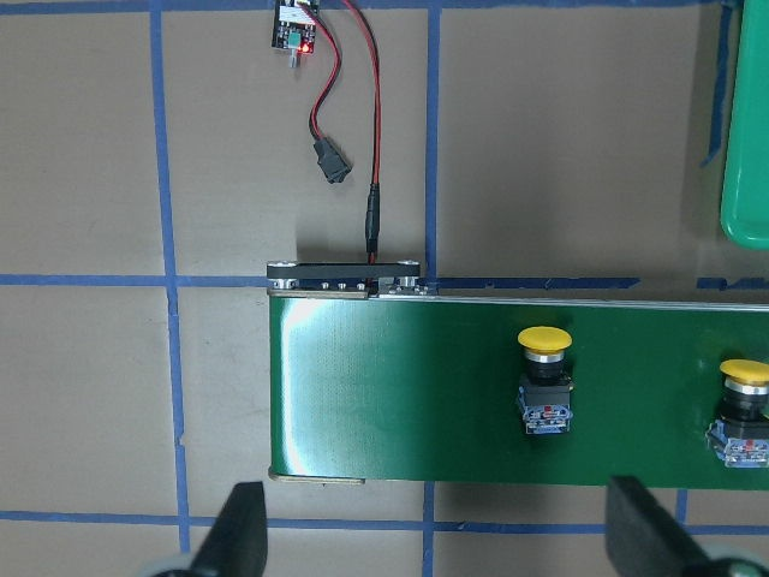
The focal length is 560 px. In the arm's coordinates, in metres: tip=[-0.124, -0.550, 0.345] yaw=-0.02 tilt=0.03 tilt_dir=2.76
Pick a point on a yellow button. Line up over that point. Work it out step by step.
Yellow button: at (541, 339)
Where the gripper would land: (415, 326)
Error right in the image ≈ 0.095 m
Error up in the image ≈ -0.008 m
Image right, in the arm's axes = (cos(yaw), sin(yaw)) = (cos(-0.02), sin(-0.02)) = (1.000, -0.020)
Image up, in the arm's axes = (-sin(yaw), cos(yaw)) = (0.020, 1.000)
Move = error right · image right + error up · image up = 0.095 · (1.000, -0.020) + (-0.008) · (0.020, 1.000) = (0.095, -0.010) m
New position = tip + move = (-0.124, -0.550) + (0.095, -0.010) = (-0.029, -0.560) m
Distance to move = √(0.095² + (-0.010)²) = 0.096 m
Lined up already (within 0.02 m)? 0.096 ≥ 0.02, so no
